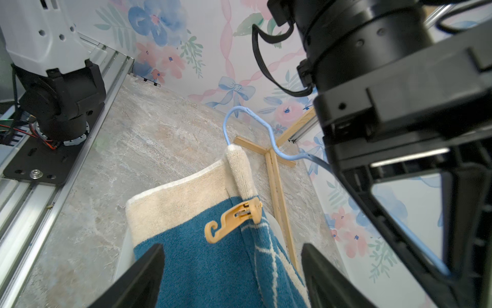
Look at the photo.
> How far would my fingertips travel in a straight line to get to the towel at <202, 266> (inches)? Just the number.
4.1
